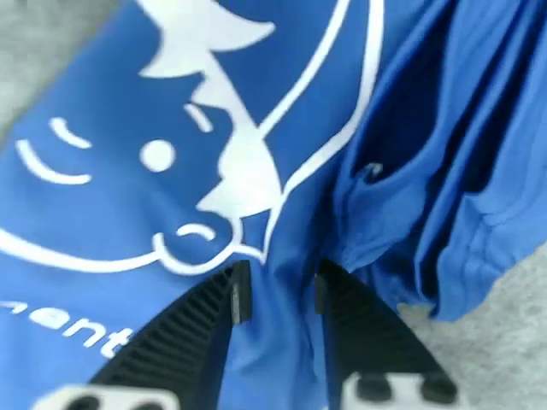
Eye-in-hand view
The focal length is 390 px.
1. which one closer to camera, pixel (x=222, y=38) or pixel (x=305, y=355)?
Pixel (x=222, y=38)
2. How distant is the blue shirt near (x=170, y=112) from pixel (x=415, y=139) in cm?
Approximately 7.4 cm
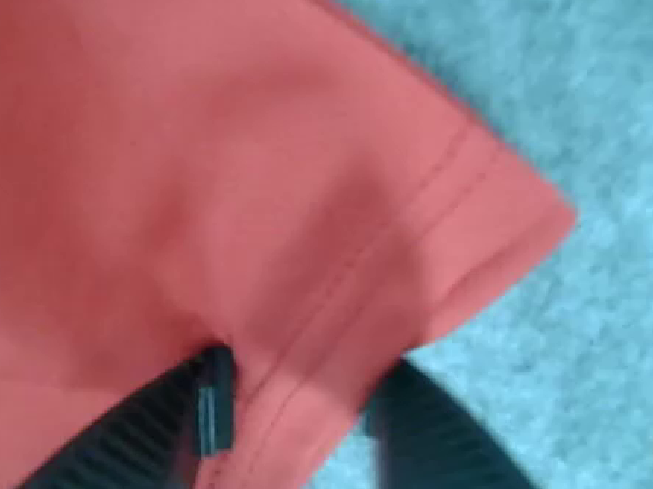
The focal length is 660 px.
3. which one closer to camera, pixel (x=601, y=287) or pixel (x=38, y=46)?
Pixel (x=38, y=46)
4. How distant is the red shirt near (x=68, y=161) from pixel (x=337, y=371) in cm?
Approximately 5.8 cm
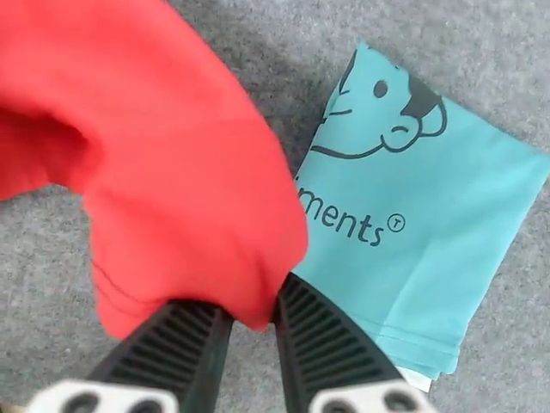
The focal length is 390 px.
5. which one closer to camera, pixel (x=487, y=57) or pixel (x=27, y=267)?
Pixel (x=27, y=267)
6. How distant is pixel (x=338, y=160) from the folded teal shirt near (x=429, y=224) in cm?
Approximately 7.2 cm
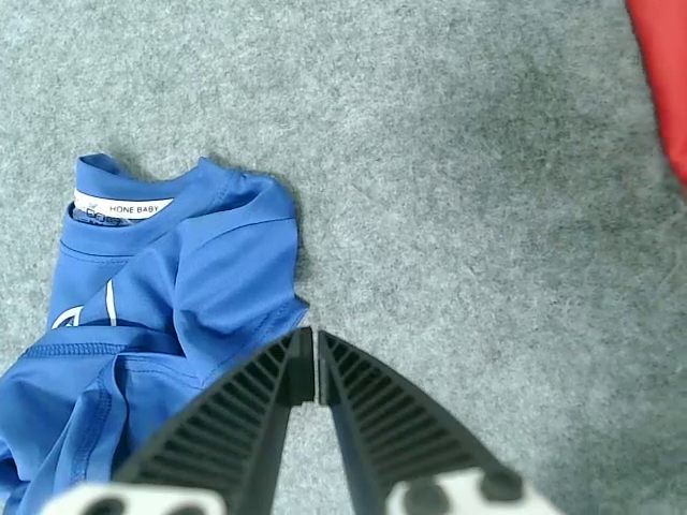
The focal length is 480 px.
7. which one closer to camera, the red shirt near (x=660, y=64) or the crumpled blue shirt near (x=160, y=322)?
The red shirt
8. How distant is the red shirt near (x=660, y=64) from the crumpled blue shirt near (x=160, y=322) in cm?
Approximately 29.2 cm
